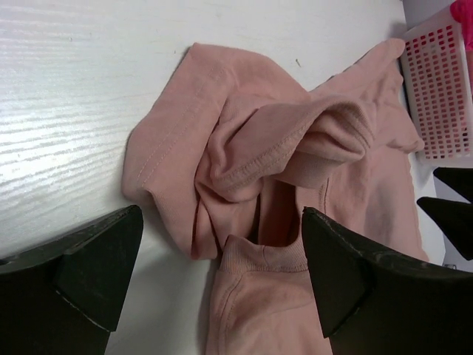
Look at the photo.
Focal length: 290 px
Query: Camera distance of the pink cloth @ [237, 148], in meters?
Result: 0.167 meters
Query: Which way, and how far, should the hand shift sideways to be centered on the pink cloth @ [237, 148], in meters?
Result: 0.009 meters to the right
